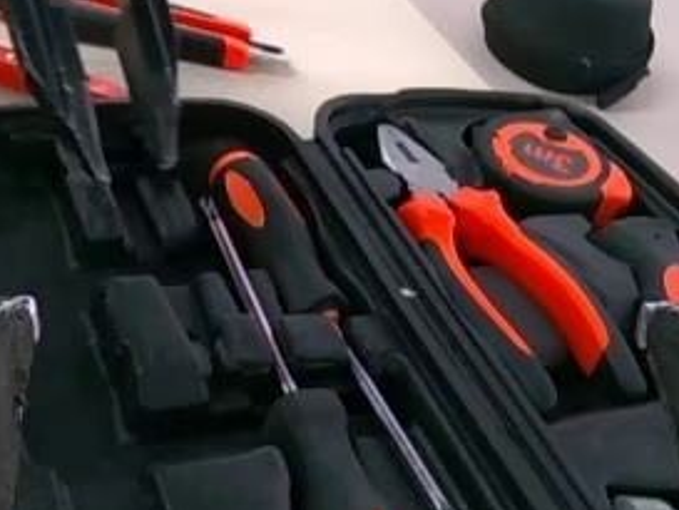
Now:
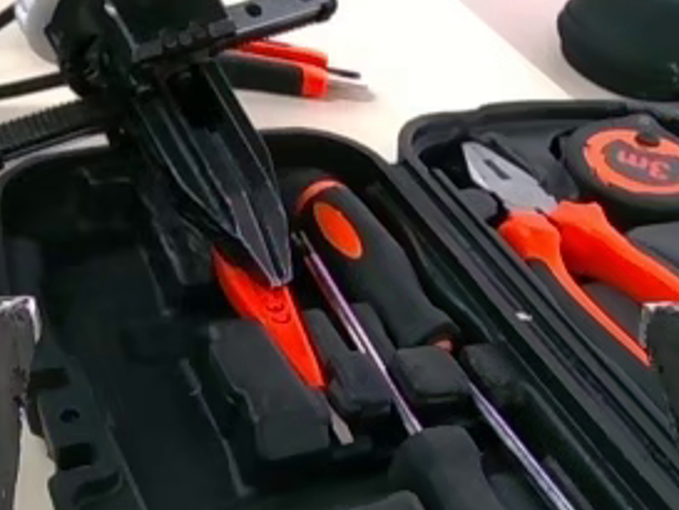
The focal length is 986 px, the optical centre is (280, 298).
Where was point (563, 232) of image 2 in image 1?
[459, 216]
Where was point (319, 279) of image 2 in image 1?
[221, 245]
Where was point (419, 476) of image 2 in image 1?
[286, 433]
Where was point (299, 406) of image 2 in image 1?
[182, 361]
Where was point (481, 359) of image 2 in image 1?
[363, 330]
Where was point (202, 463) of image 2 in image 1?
[86, 413]
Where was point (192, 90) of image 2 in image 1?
moved
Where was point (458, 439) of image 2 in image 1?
[327, 401]
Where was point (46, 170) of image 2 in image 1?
out of view
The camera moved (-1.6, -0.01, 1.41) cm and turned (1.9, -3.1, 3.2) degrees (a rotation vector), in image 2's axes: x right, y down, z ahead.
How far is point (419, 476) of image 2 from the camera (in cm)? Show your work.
Same point in image 1: (286, 433)
Lens distortion: small
With the camera's turn undone = (286, 433) rotated by (-1.9, 3.1, -3.2) degrees = (348, 465)
Shift in x = 348 - 419 = -71 px
Pixels from centre = 348 - 280 = 68 px
Depth = (focal length * move right - pixels from centre * move ahead) / shift = (986 * (-1.6) - 68 * 1.41) / (-71) = (-1577.6 - 95.88) / (-71) = -1673.48 / (-71) = 23.6 cm
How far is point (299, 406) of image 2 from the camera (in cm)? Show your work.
Same point in image 1: (182, 361)
Lens distortion: small
With the camera's turn undone = (182, 361) rotated by (-1.9, 3.1, -3.2) degrees = (240, 397)
Shift in x = 240 - 299 = -59 px
Pixels from centre = 240 - 280 = -40 px
Depth = (focal length * move right - pixels from centre * move ahead) / shift = (986 * (-1.6) - (-40) * 1.41) / (-59) = (-1577.6 - (-56.4)) / (-59) = -1521.2 / (-59) = 25.8 cm
